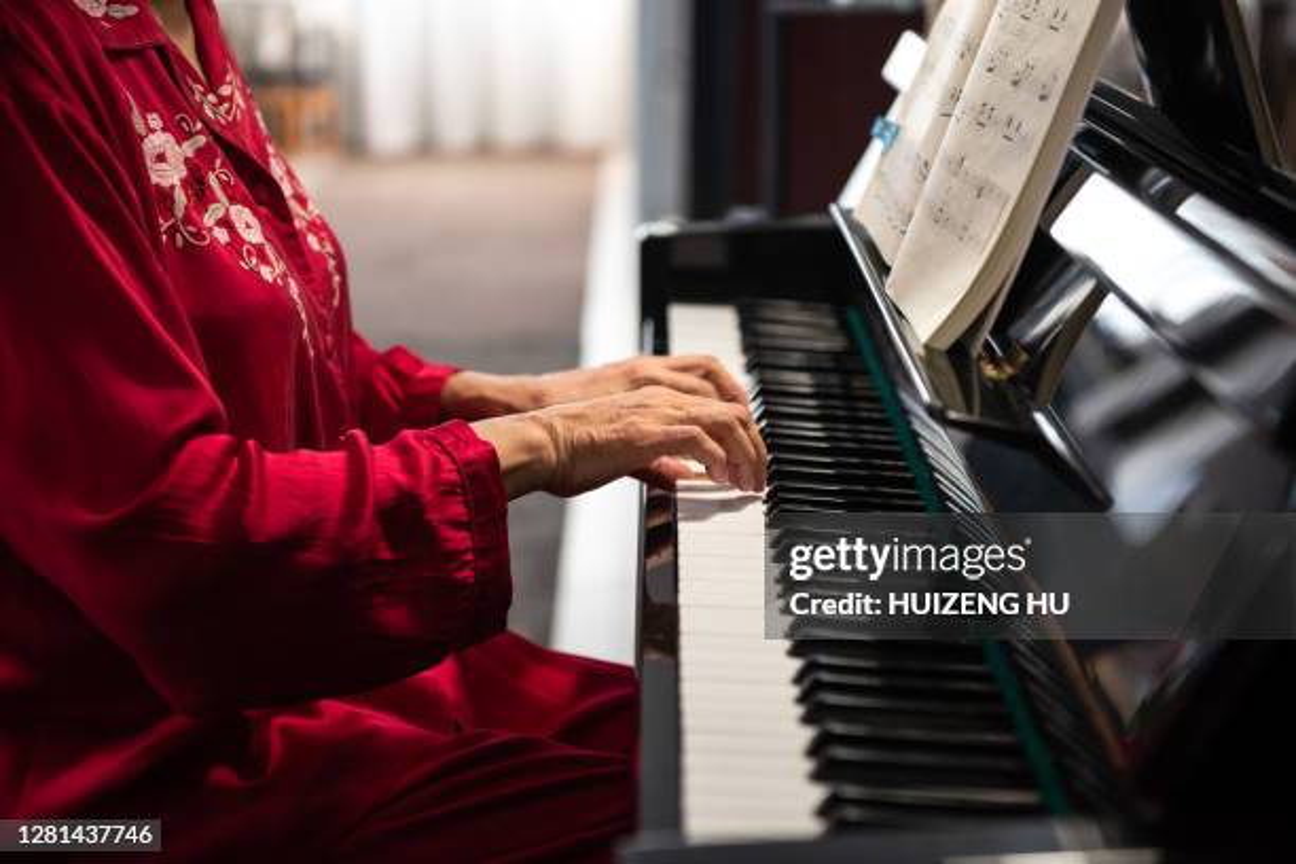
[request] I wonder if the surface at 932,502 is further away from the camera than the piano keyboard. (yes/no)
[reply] yes
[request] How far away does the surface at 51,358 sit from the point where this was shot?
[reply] 278 cm
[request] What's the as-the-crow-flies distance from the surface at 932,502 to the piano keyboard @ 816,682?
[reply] 52 cm
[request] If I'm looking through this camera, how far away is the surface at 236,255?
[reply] 307 cm
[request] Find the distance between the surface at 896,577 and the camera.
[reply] 307 cm
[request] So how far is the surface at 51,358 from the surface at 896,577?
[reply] 104 cm
